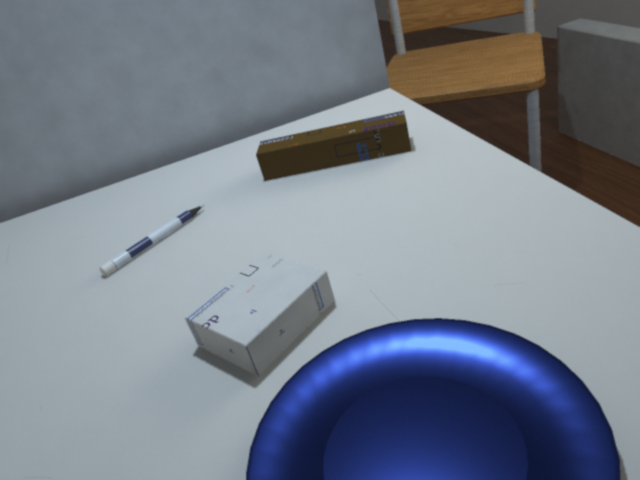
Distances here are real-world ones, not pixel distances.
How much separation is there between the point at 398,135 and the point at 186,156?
37.7 centimetres

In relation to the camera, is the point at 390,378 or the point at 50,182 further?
the point at 50,182

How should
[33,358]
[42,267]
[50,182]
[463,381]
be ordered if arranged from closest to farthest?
[463,381] < [33,358] < [42,267] < [50,182]

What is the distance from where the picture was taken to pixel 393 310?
1.487 ft

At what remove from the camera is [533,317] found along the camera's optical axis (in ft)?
1.343

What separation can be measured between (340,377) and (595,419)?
0.527 feet

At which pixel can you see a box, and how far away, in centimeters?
(261, 311), 44.0 centimeters

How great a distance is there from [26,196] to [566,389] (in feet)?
2.640

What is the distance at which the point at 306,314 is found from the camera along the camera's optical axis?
456 mm

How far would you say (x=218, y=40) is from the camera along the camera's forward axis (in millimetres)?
831

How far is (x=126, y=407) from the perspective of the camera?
0.434m

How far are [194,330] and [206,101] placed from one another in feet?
1.655

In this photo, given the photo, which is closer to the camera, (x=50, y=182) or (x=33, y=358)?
(x=33, y=358)

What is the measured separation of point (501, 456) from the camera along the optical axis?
0.320 metres

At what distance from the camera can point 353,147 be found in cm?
69.3

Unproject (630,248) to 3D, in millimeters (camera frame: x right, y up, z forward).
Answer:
(249, -7, 447)

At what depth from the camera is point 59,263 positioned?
0.670 metres

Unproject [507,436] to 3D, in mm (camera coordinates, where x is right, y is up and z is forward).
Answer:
(111, -116, 329)
